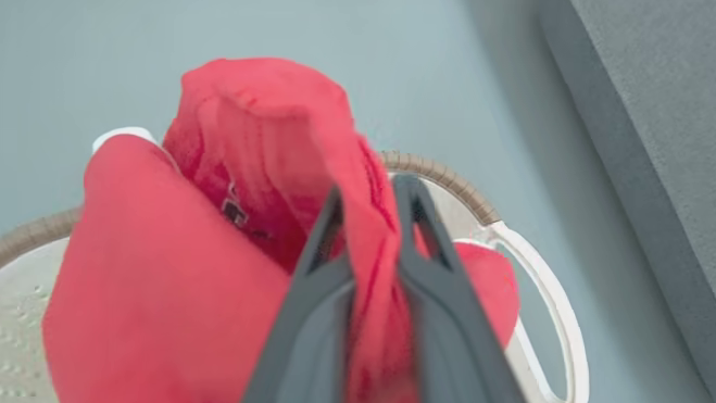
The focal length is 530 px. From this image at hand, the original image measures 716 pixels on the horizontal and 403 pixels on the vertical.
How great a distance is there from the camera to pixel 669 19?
15.75 inches

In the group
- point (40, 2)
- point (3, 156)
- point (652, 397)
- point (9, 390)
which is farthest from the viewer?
point (652, 397)

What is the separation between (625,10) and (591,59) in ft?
0.199

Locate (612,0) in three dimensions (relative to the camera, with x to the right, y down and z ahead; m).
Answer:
(0.224, -0.177, 0.444)

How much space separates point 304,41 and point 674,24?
323 mm

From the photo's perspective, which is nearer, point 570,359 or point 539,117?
point 570,359

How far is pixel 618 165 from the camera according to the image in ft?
1.623

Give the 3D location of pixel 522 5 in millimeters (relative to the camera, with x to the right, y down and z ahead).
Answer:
(201, -239, 622)

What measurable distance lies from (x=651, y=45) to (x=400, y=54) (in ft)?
0.767

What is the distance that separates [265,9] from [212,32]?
0.199ft

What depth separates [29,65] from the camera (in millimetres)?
418

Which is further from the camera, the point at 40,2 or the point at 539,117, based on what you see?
the point at 539,117

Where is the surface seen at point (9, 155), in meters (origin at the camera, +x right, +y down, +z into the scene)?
(-0.262, -0.034, 0.393)

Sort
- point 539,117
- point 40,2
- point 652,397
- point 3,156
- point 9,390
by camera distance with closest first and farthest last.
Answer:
point 9,390 → point 3,156 → point 40,2 → point 652,397 → point 539,117

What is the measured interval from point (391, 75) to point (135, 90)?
242 mm

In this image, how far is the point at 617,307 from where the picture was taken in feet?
1.693

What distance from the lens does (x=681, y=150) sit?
419mm

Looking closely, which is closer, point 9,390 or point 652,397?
point 9,390

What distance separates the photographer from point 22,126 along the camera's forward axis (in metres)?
0.402

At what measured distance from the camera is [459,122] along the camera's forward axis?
21.10 inches

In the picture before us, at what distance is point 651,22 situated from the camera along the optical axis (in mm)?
414

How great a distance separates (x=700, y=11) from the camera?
37.7 centimetres

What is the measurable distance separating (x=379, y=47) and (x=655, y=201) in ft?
0.979
